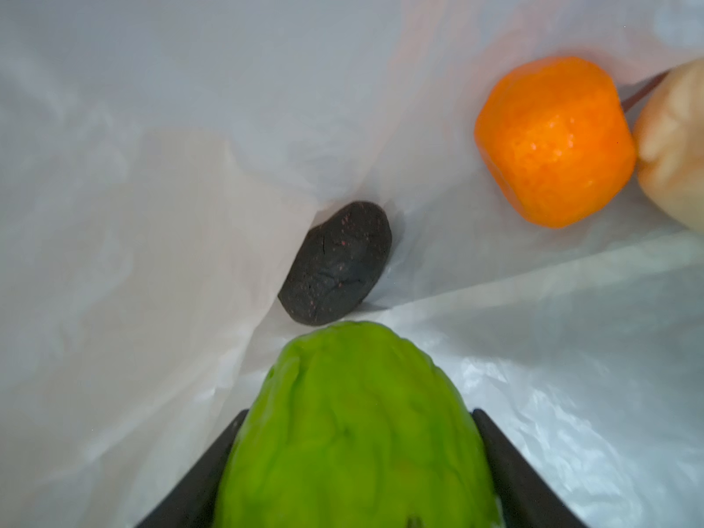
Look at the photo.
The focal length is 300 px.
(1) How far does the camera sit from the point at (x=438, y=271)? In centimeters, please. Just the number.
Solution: 18.0
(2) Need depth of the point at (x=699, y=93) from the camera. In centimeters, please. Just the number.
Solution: 8.1
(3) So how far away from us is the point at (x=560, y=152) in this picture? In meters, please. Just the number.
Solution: 0.096
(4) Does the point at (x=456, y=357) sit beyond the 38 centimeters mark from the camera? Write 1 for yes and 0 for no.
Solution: 0
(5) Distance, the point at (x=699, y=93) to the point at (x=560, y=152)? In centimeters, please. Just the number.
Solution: 3.6
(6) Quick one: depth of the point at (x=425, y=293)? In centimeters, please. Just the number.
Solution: 18.6
